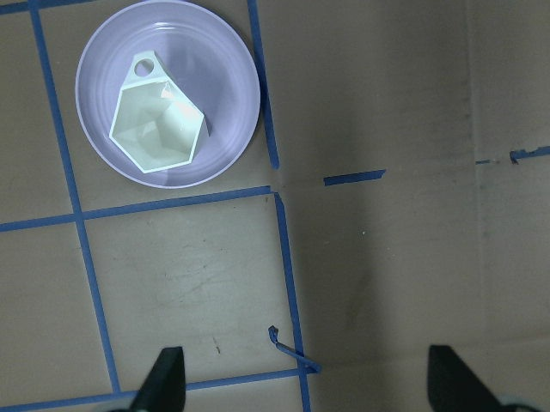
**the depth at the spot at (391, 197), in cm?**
47.8 centimeters

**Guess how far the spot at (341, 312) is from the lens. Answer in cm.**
50.0 centimeters

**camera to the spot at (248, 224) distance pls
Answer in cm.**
48.0 centimeters

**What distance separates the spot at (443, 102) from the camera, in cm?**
46.0 centimeters

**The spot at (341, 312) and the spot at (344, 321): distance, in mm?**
12 millimeters

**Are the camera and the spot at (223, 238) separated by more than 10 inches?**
Yes

